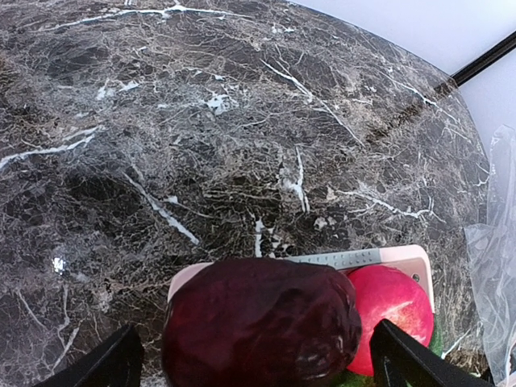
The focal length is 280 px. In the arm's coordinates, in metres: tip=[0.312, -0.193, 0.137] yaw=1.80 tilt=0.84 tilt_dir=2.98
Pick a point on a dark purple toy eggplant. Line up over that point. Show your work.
Dark purple toy eggplant: at (262, 322)
Where the gripper would land: (257, 341)
Gap right in the image: about -0.004 m
Gap up in the image: about 0.009 m
Image right, in the arm's axes = (cos(yaw), sin(yaw)) = (cos(1.80), sin(1.80)) = (-0.227, 0.974)
Image up, in the arm's axes = (-sin(yaw), cos(yaw)) = (-0.974, -0.227)
Move = gap right * image right + gap up * image up = -0.004 * (-0.227, 0.974) + 0.009 * (-0.974, -0.227) = (-0.008, -0.006) m
Target = tip + move = (0.312, -0.193) + (-0.008, -0.006) = (0.304, -0.199) m
Length of the move = sqrt((-0.008)^2 + (-0.006)^2) = 0.010 m
Lined up before moving (within 0.02 m)? 0.010 < 0.02, so yes
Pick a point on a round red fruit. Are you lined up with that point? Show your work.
Round red fruit: at (391, 310)
Where the gripper would land: (257, 341)
Gap right in the image: about 0.086 m
Gap up in the image: about 0.002 m
Image right, in the arm's axes = (cos(yaw), sin(yaw)) = (cos(1.80), sin(1.80)) = (-0.227, 0.974)
Image up, in the arm's axes = (-sin(yaw), cos(yaw)) = (-0.974, -0.227)
Move = gap right * image right + gap up * image up = 0.086 * (-0.227, 0.974) + 0.002 * (-0.974, -0.227) = (-0.021, 0.083) m
Target = tip + move = (0.312, -0.193) + (-0.021, 0.083) = (0.291, -0.110) m
Length of the move = sqrt((-0.021)^2 + 0.083^2) = 0.086 m
Lined up (within 0.02 m)? 0.086 >= 0.02, so no
